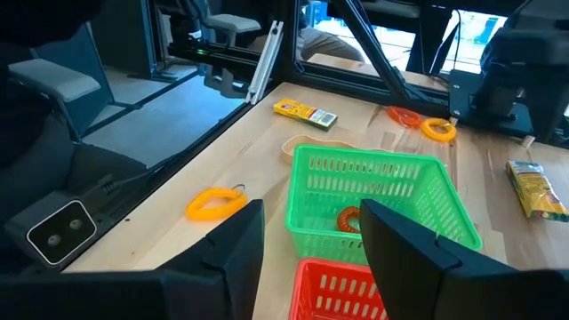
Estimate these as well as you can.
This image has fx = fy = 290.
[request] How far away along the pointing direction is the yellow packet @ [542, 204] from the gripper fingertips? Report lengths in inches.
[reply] Around 6.8 inches to go.
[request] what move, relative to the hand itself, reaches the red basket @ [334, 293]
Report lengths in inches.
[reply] To get to the red basket: 0.9 inches right, 4.4 inches down and 2.6 inches forward.
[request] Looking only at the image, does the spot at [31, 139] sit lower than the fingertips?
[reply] No.
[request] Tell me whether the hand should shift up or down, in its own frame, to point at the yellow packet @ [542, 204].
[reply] In the tool frame, the vertical direction toward the yellow packet @ [542, 204] is down.
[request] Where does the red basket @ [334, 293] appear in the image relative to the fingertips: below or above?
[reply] The red basket @ [334, 293] appears below the fingertips in the image.
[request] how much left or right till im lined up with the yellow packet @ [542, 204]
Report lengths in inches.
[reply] It comes to 10.1 inches right.
